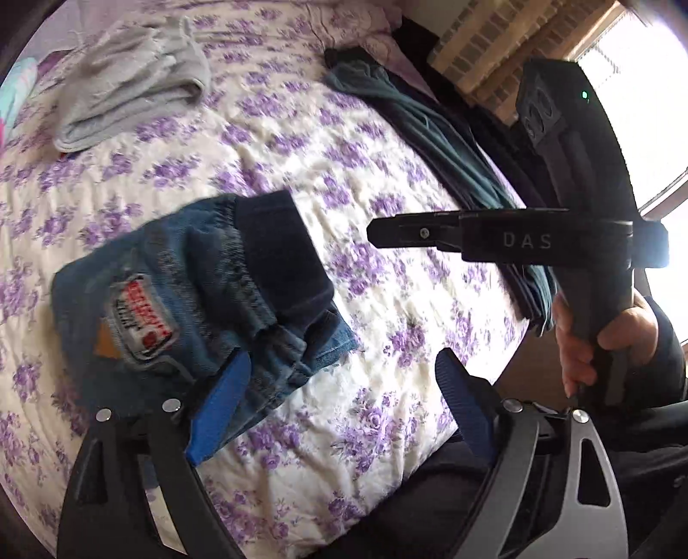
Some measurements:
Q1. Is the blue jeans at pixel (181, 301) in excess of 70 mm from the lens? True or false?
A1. True.

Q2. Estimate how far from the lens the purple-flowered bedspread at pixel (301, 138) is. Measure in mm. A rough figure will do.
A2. 314 mm.

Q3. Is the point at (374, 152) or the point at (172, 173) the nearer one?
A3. The point at (172, 173).

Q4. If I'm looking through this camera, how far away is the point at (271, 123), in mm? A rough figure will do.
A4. 305 mm.

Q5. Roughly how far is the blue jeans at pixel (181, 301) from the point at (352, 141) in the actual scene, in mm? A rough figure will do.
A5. 318 mm.

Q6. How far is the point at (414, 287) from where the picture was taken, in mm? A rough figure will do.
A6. 291 mm.

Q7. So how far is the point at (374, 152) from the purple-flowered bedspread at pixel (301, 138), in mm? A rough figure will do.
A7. 112 mm.

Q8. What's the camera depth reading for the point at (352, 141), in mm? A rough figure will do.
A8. 351 mm.

